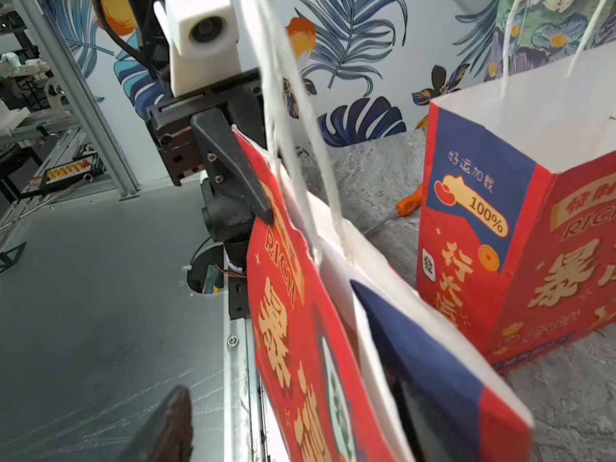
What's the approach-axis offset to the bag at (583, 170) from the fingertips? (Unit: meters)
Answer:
0.131 m.
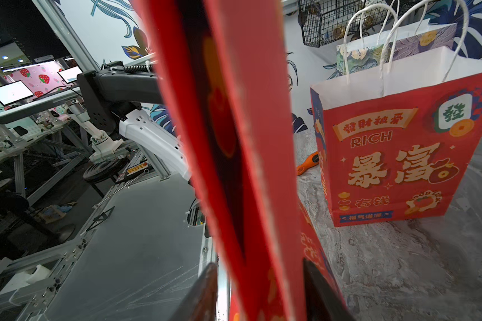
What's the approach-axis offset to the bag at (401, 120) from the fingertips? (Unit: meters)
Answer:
0.202 m.
